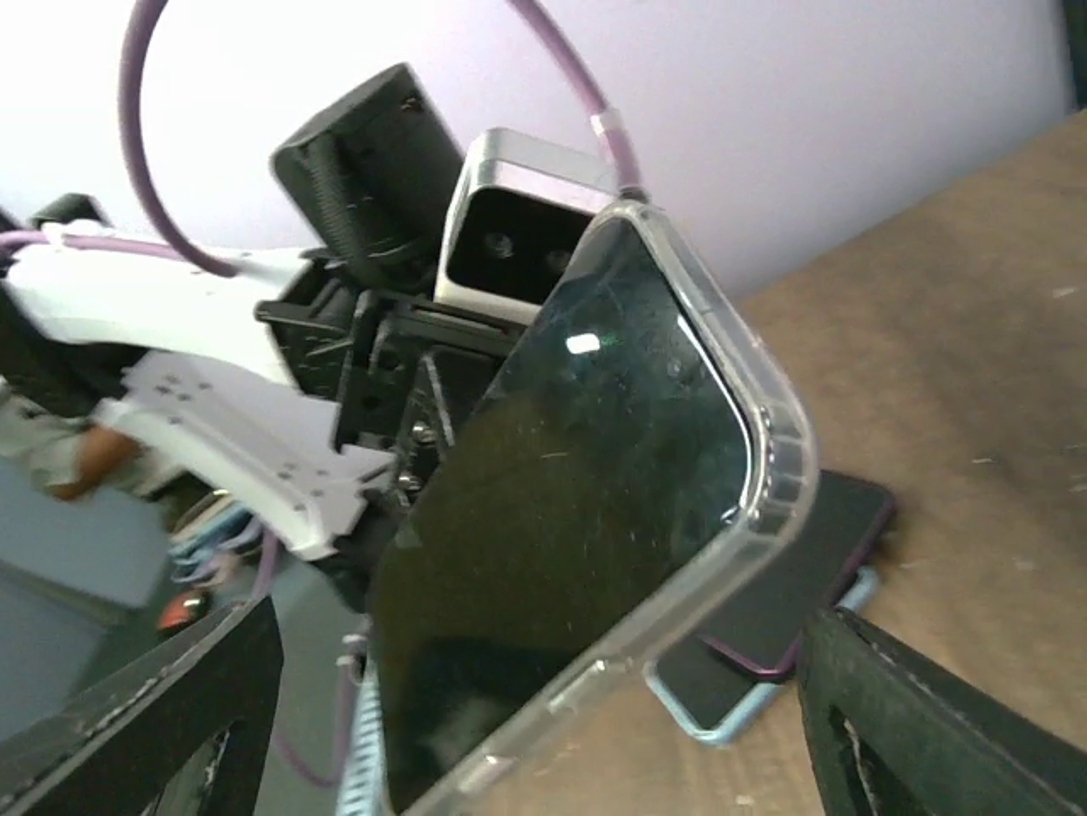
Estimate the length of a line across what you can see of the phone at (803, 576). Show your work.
Real size ≈ 15.1 cm
Edges: (733, 662), (879, 484)
Apparent size = sqrt((879 - 733)^2 + (662 - 484)^2) = 230 px
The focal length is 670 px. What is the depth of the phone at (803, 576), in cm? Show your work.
Depth = focal length * real size / apparent size = 670 * 15.1 / 230 = 44.0 cm
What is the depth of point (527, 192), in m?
0.168
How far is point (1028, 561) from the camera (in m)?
0.374
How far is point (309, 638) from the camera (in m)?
0.732
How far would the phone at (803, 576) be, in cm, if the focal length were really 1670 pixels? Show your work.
Depth = focal length * real size / apparent size = 1670 * 15.1 / 230 = 109.6 cm
